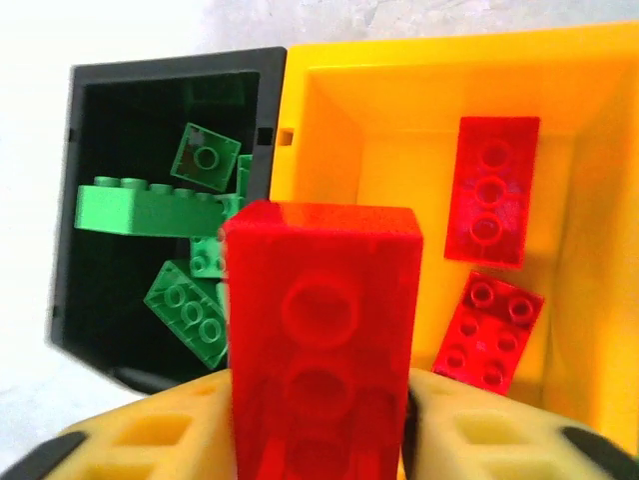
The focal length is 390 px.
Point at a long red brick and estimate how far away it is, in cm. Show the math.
Pixel: (319, 340)
Edge pixels: (228, 340), (411, 340)
Apparent size = 411 - 228 = 183 px
Real size ≈ 3.2 cm
Distance = focal length * real size / apparent size = 390 * 3.2 / 183 = 6.8 cm
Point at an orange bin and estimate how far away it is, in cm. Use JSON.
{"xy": [329, 120], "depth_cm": 16.6}
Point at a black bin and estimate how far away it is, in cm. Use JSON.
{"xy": [70, 200], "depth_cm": 19.4}
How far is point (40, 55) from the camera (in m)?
0.324
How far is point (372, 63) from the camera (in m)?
0.136
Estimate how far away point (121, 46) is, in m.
0.288
